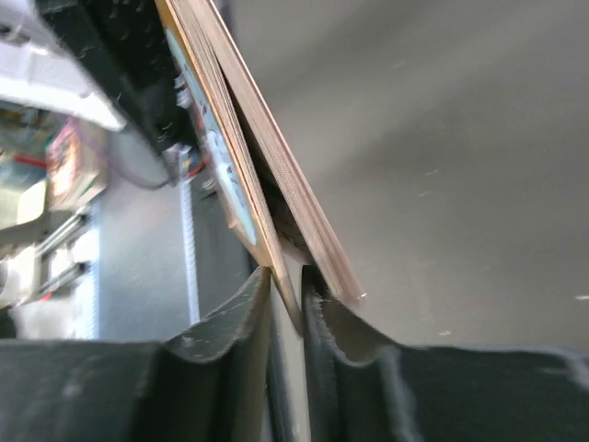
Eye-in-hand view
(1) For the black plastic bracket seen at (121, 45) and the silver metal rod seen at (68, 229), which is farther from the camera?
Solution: The silver metal rod.
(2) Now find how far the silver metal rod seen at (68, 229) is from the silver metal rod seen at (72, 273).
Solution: About 4.8 in.
